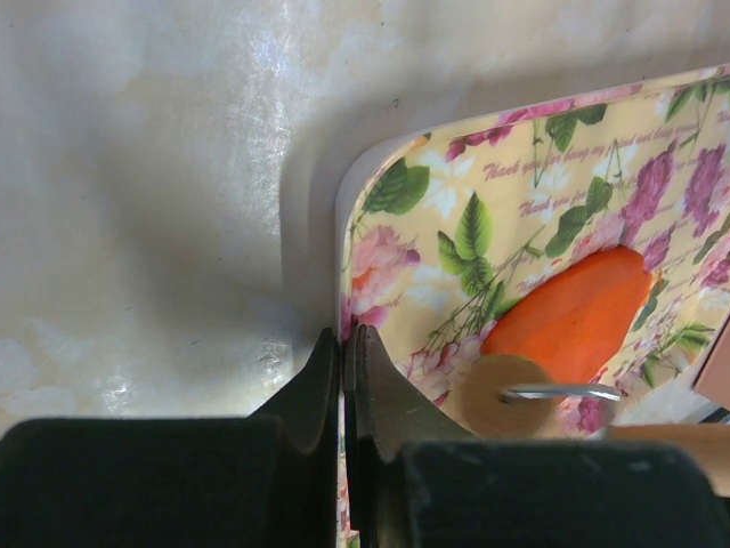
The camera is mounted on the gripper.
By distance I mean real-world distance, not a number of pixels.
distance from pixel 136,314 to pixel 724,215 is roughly 301mm
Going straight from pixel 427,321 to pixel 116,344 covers 97mm.
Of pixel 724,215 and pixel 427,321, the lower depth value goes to pixel 427,321.
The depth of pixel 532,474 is 32mm.
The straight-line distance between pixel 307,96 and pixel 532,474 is 95mm.
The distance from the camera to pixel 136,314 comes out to 111mm.
